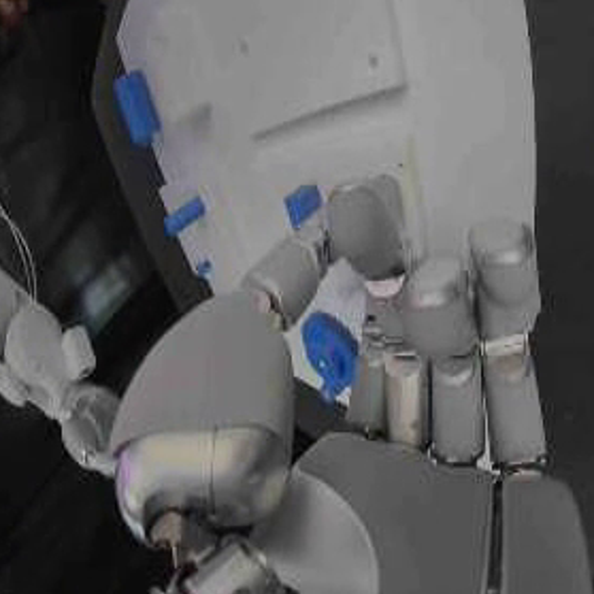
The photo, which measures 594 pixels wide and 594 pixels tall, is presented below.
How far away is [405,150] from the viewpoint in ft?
0.360

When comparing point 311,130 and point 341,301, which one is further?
point 341,301

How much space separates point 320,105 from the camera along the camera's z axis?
0.127m

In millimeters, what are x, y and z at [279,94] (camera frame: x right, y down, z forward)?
(-11, -86, 141)

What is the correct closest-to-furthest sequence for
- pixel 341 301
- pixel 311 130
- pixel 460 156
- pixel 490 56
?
pixel 490 56
pixel 460 156
pixel 311 130
pixel 341 301

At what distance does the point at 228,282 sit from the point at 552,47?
30.5 centimetres

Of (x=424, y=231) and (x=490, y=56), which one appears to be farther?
(x=424, y=231)

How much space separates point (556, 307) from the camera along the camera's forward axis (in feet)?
0.333

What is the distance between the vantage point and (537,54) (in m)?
0.062

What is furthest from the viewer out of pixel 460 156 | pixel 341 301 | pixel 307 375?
pixel 307 375

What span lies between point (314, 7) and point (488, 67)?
0.077 metres

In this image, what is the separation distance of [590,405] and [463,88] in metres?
0.157

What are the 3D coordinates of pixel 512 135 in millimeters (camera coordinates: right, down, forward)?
(79, -48, 81)

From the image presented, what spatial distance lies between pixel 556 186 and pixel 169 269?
24.67 inches

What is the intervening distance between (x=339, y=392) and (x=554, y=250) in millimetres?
187

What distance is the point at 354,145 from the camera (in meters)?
0.126

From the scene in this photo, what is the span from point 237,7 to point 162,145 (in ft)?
0.679

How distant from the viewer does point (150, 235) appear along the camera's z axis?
1.902 ft

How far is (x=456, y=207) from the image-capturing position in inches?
4.44

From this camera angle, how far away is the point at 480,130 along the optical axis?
0.293ft

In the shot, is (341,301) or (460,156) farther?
(341,301)

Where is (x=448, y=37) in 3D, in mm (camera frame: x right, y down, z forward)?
(54, -77, 80)

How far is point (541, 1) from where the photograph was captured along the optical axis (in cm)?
5.2
